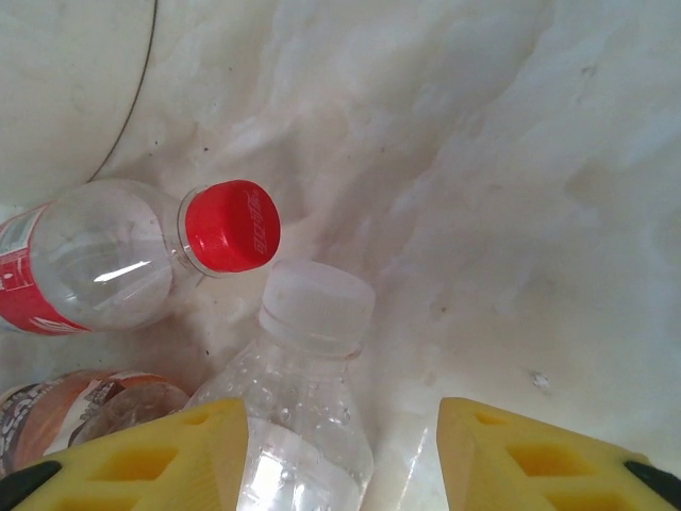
- What distance is the white-capped bottle at pixel x=317, y=311 from the camera at?
1: 45.1 cm 2: 5.4 cm 3: 22.3 cm 4: 11.0 cm
- 4
- What's the range from the camera to point x=645, y=250?
1: 6.4 cm 2: 11.0 cm 3: 18.7 cm
- 2
- Where along the depth axis is the marbled counter at pixel x=511, y=160, counting from the camera?
1: 5.9 cm 2: 12.7 cm
- 2
- The red-capped bottle at pixel x=229, y=226 is how far from the camera?
1: 18.1 cm 2: 35.7 cm 3: 12.9 cm 4: 25.4 cm
- 3
